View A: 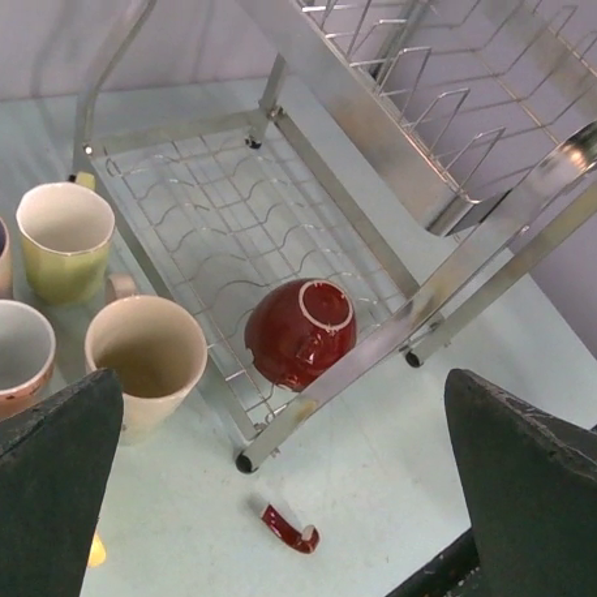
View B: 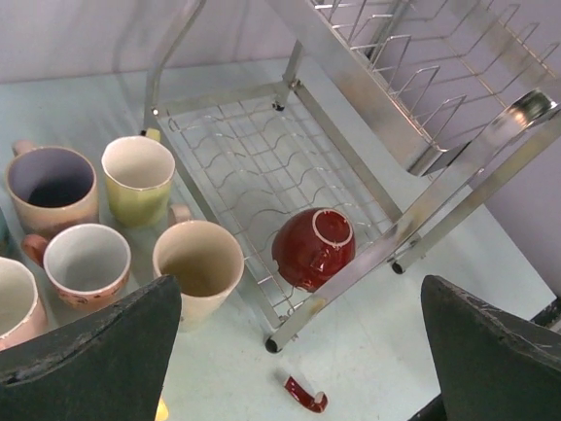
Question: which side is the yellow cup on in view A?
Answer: Left.

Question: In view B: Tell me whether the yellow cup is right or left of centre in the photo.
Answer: Left.

